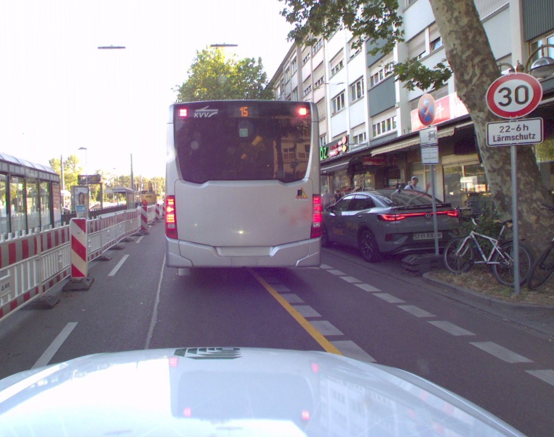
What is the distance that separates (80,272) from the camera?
663 cm

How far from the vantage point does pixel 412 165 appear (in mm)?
20796

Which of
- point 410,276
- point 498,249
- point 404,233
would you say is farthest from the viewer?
point 404,233

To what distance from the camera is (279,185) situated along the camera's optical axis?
649 cm

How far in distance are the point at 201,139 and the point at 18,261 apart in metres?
3.15

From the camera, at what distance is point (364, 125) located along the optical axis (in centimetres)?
2570

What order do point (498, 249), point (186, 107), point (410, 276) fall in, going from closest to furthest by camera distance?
point (186, 107) → point (498, 249) → point (410, 276)

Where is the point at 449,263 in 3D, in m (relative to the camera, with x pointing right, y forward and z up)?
(3.02, 8.16, -0.78)

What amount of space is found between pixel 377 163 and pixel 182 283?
1714 centimetres

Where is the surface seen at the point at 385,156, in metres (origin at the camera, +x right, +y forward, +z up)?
(5.20, 21.62, 3.14)

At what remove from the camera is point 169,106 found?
6210 millimetres

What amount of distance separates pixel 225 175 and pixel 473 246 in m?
4.21

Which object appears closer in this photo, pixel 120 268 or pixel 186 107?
pixel 186 107

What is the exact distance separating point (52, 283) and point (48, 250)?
2.00 ft

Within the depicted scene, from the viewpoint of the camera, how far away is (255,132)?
6.36 metres

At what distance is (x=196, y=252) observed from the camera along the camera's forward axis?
6.31 meters

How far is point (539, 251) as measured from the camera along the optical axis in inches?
263

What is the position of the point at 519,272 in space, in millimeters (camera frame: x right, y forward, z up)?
(3353, 6624, -741)

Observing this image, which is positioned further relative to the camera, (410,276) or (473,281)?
(410,276)

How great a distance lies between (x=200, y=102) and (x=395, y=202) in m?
4.92

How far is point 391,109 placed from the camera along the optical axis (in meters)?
21.8

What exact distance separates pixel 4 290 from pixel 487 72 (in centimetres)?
708
